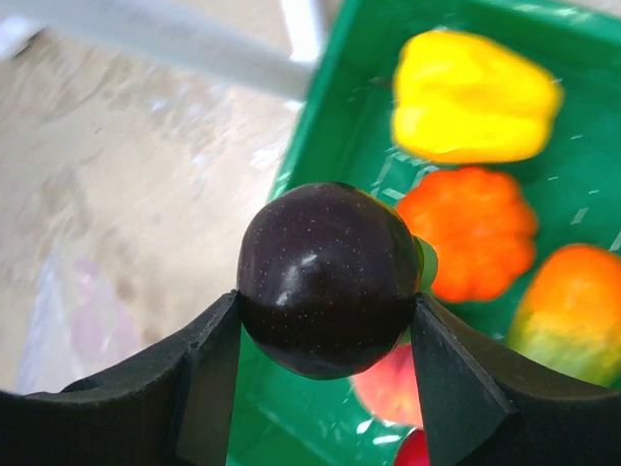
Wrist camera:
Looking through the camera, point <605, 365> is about 8.5 in away.
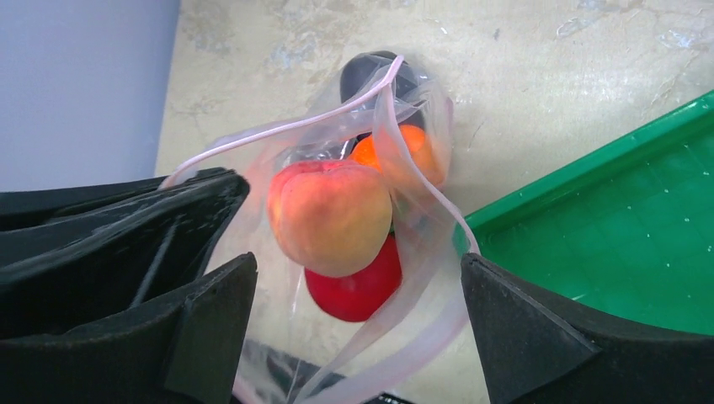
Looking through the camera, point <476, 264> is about 5.5 in away.
